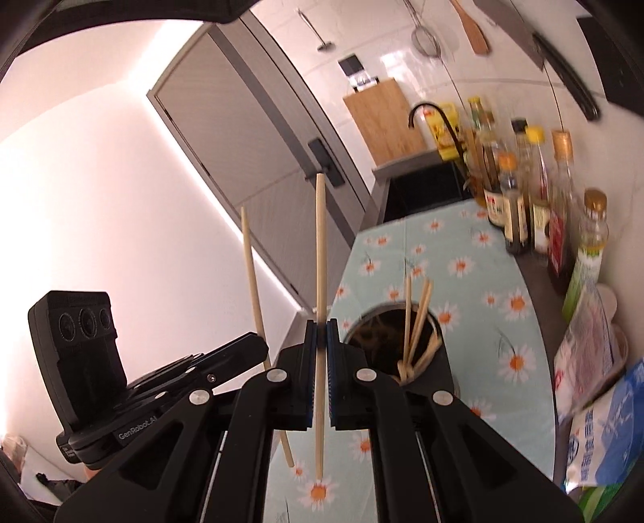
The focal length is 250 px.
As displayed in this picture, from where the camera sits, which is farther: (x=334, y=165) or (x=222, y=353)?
(x=334, y=165)

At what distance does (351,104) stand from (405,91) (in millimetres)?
245

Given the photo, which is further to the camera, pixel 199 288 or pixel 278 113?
pixel 199 288

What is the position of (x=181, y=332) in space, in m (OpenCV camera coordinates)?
(-0.792, 0.375, 1.225)

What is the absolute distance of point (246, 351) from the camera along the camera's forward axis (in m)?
0.138

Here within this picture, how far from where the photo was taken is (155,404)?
0.282 ft

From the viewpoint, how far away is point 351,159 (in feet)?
3.700

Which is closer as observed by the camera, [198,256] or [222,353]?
[222,353]

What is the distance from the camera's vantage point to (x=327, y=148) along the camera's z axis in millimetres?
1125

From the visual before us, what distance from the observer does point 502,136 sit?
13.09 inches

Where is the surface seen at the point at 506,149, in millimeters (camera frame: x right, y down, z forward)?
(357, -224, 329)

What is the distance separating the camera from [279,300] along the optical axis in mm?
1930

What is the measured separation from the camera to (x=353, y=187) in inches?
48.39

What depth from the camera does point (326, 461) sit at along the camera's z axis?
0.943 feet

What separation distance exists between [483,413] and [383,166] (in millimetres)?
1081

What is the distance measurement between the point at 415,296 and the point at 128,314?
1.306 meters

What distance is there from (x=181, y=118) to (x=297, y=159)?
84.7 cm
